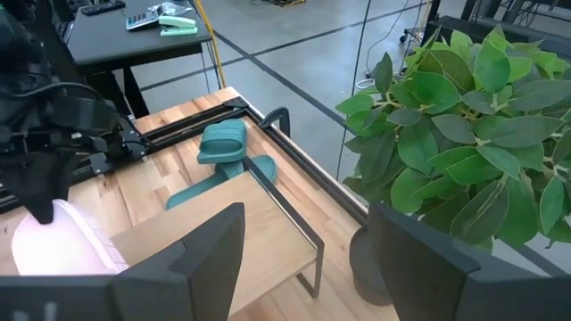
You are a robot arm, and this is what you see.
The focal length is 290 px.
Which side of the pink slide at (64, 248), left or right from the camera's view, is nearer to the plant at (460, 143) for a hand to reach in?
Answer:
right
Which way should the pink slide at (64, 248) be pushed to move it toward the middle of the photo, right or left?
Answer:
right
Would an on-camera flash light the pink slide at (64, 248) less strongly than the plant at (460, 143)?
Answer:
yes
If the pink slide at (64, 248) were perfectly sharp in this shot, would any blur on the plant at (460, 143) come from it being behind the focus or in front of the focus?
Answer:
in front of the focus
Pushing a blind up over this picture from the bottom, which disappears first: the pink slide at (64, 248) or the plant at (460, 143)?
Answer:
the pink slide
